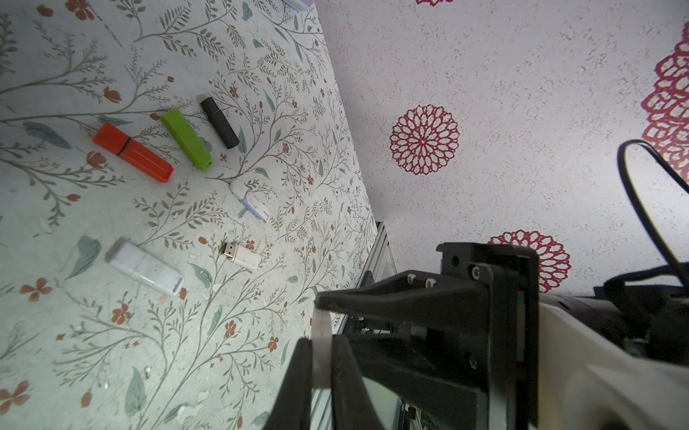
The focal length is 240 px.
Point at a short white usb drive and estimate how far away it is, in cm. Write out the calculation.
Location: (240, 254)
Edges: (224, 247), (258, 263)
Size in pixels = √((258 − 224)² + (263 − 247)²) = 38 px
True size ≈ 4.4 cm
Distance = focal length × true size / size in pixels = 240 × 4.4 / 38 = 27.8 cm
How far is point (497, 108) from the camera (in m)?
0.56
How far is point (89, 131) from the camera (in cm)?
17.5
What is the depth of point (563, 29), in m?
0.47
